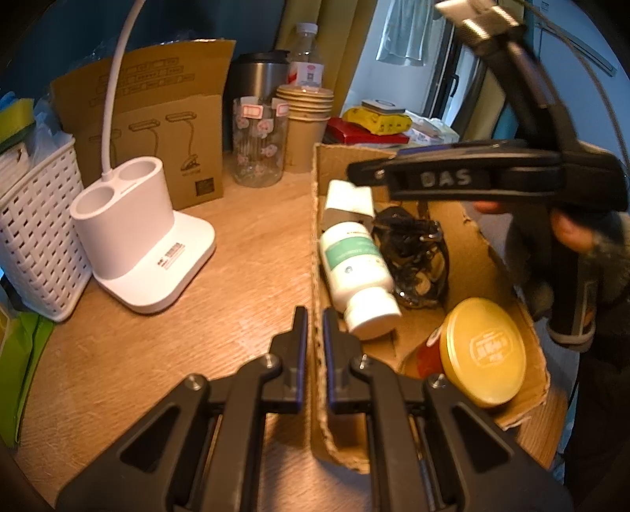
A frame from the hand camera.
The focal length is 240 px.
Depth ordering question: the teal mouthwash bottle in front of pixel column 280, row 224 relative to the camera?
not in this picture

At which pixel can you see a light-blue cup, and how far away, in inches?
not in the image

